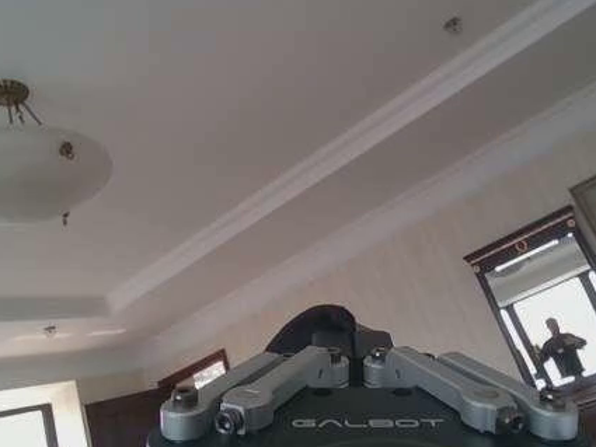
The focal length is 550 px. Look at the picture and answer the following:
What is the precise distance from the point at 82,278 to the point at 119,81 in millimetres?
2026

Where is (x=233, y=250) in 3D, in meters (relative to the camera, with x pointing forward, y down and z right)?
(3.830, 0.183, -0.441)

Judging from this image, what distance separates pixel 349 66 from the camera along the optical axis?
8.241ft

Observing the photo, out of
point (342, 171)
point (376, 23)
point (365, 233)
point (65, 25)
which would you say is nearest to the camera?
point (65, 25)

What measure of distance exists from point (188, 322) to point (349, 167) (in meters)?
2.670

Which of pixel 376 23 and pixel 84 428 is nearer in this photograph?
pixel 376 23

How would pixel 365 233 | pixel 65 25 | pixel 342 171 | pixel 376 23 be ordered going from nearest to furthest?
pixel 65 25, pixel 376 23, pixel 342 171, pixel 365 233

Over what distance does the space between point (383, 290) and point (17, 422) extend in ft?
11.745

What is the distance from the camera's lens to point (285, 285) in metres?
4.534

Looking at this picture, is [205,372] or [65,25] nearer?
[65,25]

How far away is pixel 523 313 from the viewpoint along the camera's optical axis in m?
3.361

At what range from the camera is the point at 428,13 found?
2328 mm

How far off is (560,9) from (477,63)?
0.439 metres

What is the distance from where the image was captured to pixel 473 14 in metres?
2.428

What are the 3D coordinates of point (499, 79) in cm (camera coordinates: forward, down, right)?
(280.6, -75.4, 105.4)

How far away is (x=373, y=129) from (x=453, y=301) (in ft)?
4.564

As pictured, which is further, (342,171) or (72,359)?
(72,359)

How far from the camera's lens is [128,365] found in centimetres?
530.8

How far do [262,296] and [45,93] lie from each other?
9.491 ft

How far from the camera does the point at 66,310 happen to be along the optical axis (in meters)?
4.014

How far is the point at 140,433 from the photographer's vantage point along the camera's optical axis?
16.154 ft

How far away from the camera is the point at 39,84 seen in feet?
6.611

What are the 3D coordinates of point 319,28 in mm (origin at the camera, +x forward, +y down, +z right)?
(2205, -788, 86)
